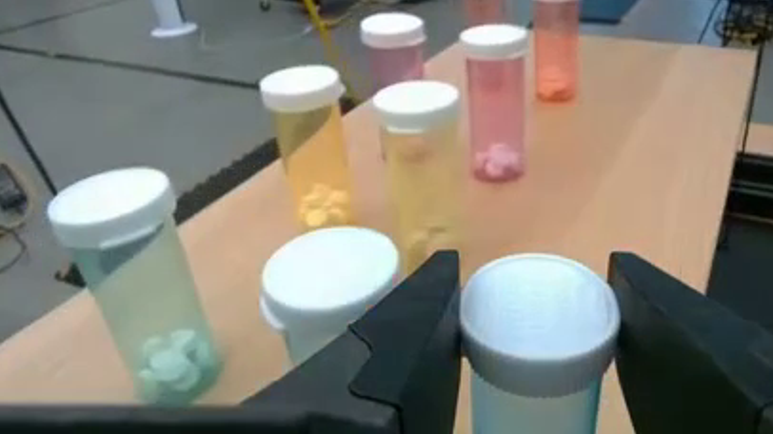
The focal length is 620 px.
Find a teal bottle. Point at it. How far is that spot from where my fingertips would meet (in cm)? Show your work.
Where the fingertips would meet: at (530, 289), depth ≈ 11.0 cm
Teal bottle: at (526, 387), depth ≈ 8.8 cm
Forward = object depth - fingertip depth = 8.8 - 11.0 = -2.2 cm
Right of the fingertips ≈ -0.3 cm
Down from the fingertips ≈ 1.0 cm
Total distance = √(forward² + right² + down²) = √((-2.2)² + (-0.3)² + 1.0²) = 2.4 cm
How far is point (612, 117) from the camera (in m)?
0.319
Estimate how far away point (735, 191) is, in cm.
49.3
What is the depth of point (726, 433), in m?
0.063
